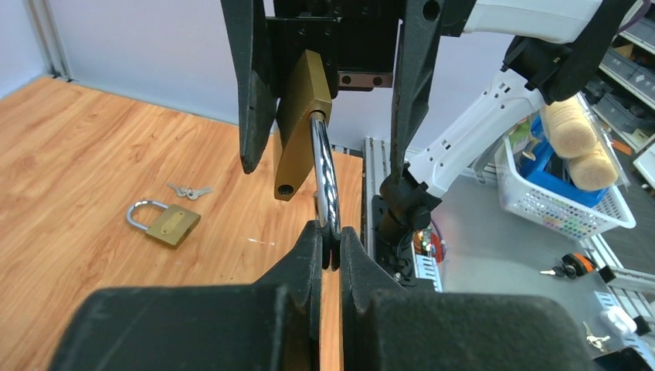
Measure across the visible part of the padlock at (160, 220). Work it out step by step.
Physical size ≈ 5.8 cm
Edges: (153, 238), (168, 204)
Size in the image = √((168 − 153)² + (238 − 204)²) = 37 px
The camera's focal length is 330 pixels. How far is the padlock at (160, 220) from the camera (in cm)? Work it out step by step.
Distance from the camera = focal length × physical size ÷ size in the image = 330 × 5.8 ÷ 37 = 51.7 cm
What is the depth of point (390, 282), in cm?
8.4
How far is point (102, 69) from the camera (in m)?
0.751
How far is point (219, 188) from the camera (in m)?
0.593
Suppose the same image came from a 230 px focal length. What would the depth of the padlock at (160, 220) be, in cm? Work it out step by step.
Distance from the camera = focal length × physical size ÷ size in the image = 230 × 5.8 ÷ 37 = 36.1 cm
